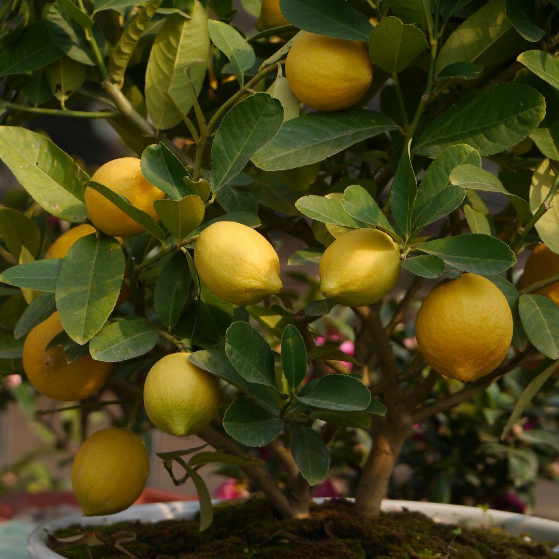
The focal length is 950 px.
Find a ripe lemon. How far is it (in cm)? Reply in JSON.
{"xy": [465, 327], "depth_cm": 63.5}
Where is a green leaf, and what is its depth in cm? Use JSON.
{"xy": [319, 137], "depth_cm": 68.9}
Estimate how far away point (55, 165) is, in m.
0.694
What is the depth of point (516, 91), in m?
0.649
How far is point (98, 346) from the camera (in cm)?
64.0
